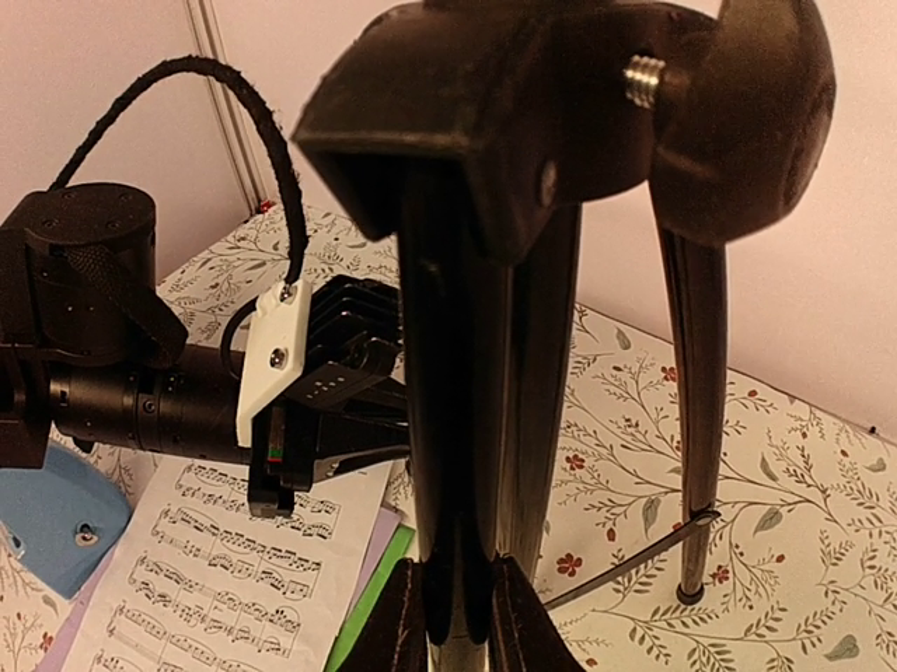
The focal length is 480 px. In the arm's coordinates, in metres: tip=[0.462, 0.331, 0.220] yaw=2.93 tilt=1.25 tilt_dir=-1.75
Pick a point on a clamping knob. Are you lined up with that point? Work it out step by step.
Clamping knob: at (743, 111)
Spot straight below the gripper: (457, 576)
Offset right in the picture ≈ 0.043 m
Offset up in the picture ≈ 0.018 m
Picture right, in the arm's axes = (cos(yaw), sin(yaw)) = (cos(2.93), sin(2.93)) = (-0.978, 0.210)
Picture up, in the arm's axes = (-sin(yaw), cos(yaw)) = (-0.210, -0.978)
Move = offset right × picture right + offset up × picture up = 0.043 × (-0.978, 0.210) + 0.018 × (-0.210, -0.978) = (-0.046, -0.009) m
New position = tip + move = (0.462, 0.331) + (-0.046, -0.009) = (0.416, 0.322) m
Length of the move = √((-0.046)² + (-0.009)²) = 0.047 m
Lined up (within 0.02 m)? 0.047 ≥ 0.02, so no
